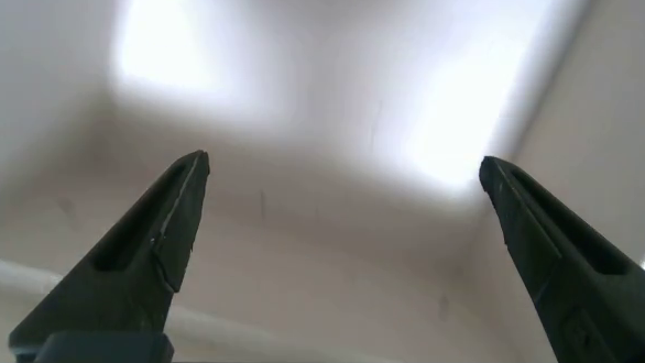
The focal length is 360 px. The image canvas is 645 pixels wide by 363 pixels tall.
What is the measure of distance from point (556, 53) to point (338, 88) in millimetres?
165

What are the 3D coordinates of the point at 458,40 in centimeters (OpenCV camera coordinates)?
(10.6, -11.0, 27.6)

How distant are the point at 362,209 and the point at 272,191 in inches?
3.27

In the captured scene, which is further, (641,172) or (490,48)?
(490,48)

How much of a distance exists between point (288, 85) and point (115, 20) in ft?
0.439

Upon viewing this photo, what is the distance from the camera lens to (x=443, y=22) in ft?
0.889

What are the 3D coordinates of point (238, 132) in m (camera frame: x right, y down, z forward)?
(-0.072, -0.042, 0.303)

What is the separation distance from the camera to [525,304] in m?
0.230

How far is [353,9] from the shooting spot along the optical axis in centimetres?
26.9

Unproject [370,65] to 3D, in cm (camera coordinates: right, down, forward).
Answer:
(3.8, -9.3, 28.5)

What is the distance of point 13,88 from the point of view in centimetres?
18.7

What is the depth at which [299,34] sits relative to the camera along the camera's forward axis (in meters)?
0.277

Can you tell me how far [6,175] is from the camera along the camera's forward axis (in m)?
0.204

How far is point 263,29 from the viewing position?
0.276 m

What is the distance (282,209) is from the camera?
0.322m

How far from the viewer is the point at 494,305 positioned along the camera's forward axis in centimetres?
25.9

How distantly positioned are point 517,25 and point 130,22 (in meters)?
0.293

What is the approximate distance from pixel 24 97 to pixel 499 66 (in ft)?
1.057

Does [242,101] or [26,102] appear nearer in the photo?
[26,102]

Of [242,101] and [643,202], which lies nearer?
[643,202]
